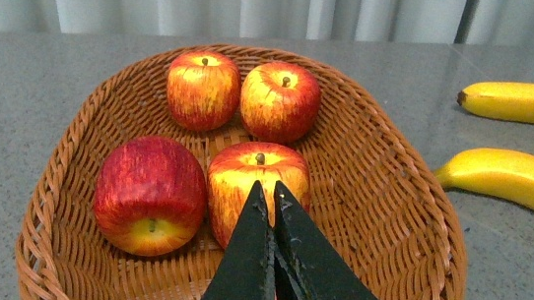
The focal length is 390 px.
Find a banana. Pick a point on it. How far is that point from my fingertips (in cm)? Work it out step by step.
Where the fingertips would meet: at (258, 186), depth ~ 10.2 cm
Banana: at (505, 174), depth ~ 30.9 cm
Ahead = object depth - fingertip depth = 30.9 - 10.2 = 20.7 cm
Right of the fingertips ~ 21.5 cm
Down from the fingertips ~ 3.5 cm
Straight-line distance = sqrt(ahead**2 + right**2 + down**2) = sqrt(20.7**2 + 21.5**2 + 3.5**2) = 30.0 cm
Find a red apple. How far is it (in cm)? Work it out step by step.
Location: (203, 78)
Edge pixels: (203, 51), (203, 130)
Size in pixels = 130 - 51 = 79 px
Physical size ~ 7.5 cm
Depth = focal length * physical size / size in pixels = 390 * 7.5 / 79 = 37.0 cm
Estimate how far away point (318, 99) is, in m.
0.338
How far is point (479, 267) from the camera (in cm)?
26.4
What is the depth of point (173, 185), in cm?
22.3
